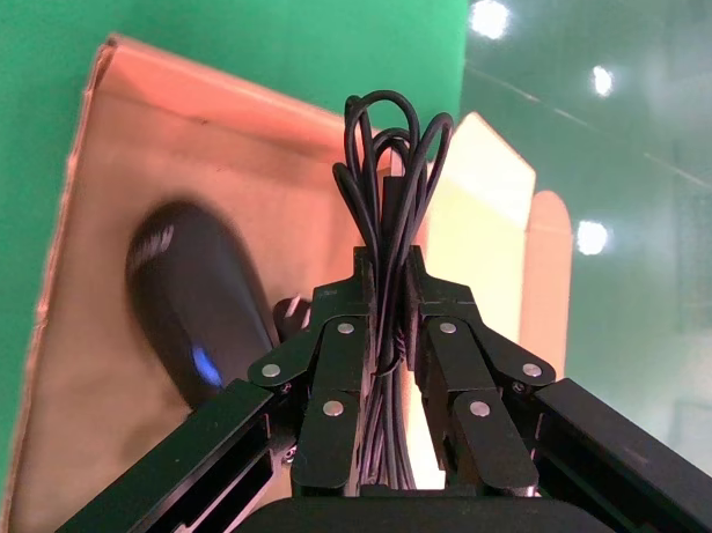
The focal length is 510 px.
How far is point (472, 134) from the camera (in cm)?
37.6
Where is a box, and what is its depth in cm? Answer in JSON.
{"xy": [186, 134], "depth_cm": 26.6}
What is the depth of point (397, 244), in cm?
14.1
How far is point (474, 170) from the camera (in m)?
0.380
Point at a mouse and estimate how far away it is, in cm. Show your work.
Location: (203, 316)
Edges: (142, 329), (252, 262)
Size in pixels = √((252 - 142)² + (329 - 262)²) = 129 px
Actual size ≈ 6.3 cm
Depth = focal length × actual size / size in pixels = 510 × 6.3 / 129 = 24.9 cm
